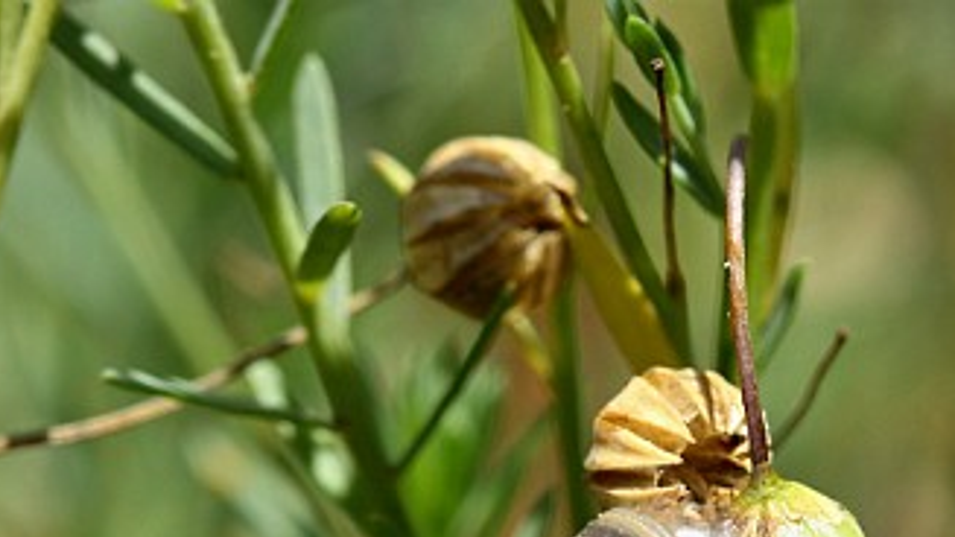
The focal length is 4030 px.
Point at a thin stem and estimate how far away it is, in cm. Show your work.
Pixel: (743, 307)
Edge pixels: (731, 144), (757, 474)
Span in the image = √((757 − 731)² + (474 − 144)²) = 331 px
True span ≈ 1.2 cm
Depth = focal length × true span ÷ span in the image = 4030 × 1.2 ÷ 331 = 14.6 cm
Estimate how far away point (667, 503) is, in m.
0.147
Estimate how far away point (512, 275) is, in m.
0.155
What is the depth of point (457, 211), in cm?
15.4
